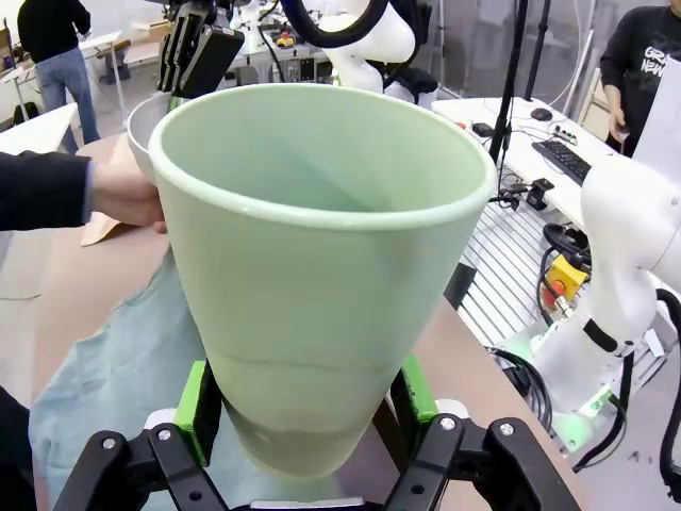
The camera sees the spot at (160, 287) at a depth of 0.48 meters.
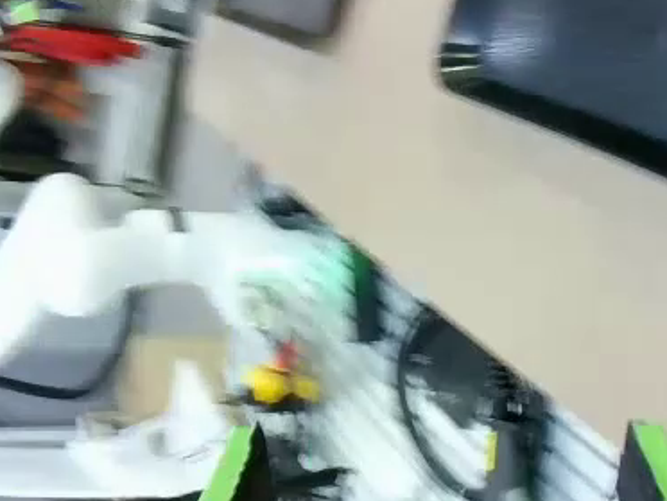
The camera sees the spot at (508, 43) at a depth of 0.44 meters.
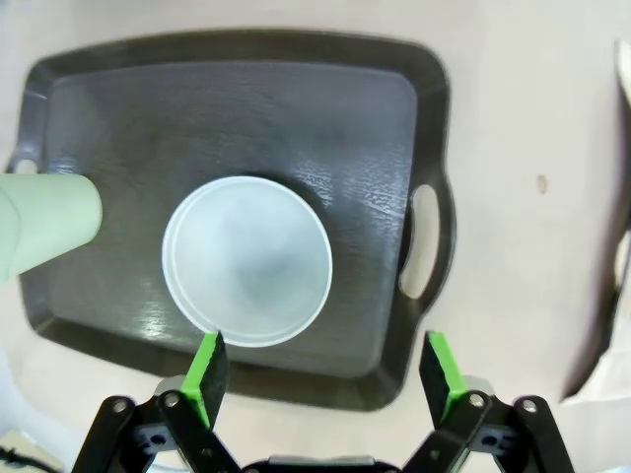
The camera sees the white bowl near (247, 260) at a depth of 0.27 meters.
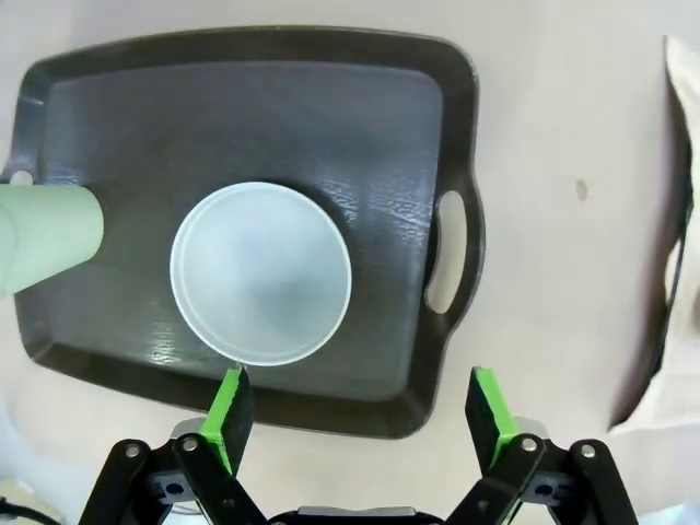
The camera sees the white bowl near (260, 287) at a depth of 0.28 meters.
